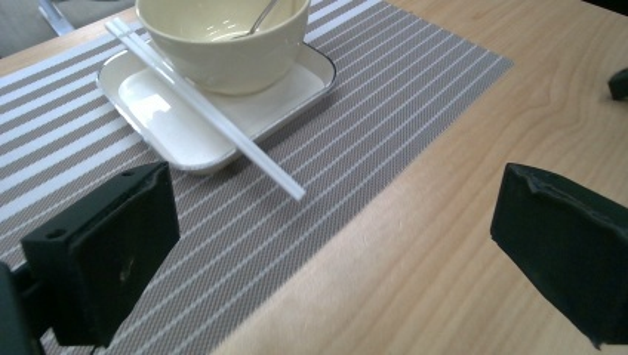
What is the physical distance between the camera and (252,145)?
20.2 centimetres

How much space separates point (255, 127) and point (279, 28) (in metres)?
0.072

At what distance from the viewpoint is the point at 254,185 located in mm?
214

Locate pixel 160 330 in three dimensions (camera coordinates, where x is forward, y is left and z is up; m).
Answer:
(0.166, 0.080, -0.080)

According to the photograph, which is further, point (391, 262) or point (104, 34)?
point (104, 34)

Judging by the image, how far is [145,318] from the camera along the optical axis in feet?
0.554

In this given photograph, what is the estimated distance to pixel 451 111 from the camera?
25.3 centimetres

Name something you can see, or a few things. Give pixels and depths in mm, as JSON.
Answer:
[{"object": "white tray", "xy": [159, 99], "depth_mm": 256}]

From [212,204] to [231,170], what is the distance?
2.8cm

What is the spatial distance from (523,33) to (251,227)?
0.322 m

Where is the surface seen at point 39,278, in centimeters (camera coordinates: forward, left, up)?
(5.7, 4.9, -1.8)

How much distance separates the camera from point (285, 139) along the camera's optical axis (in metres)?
0.236

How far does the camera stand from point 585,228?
6.5 centimetres

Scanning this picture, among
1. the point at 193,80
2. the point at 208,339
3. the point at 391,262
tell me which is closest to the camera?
the point at 208,339

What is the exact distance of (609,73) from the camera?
0.281 metres

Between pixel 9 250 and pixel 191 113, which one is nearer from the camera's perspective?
pixel 9 250

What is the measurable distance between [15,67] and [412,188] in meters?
0.353

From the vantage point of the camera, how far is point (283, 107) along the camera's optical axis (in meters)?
0.250
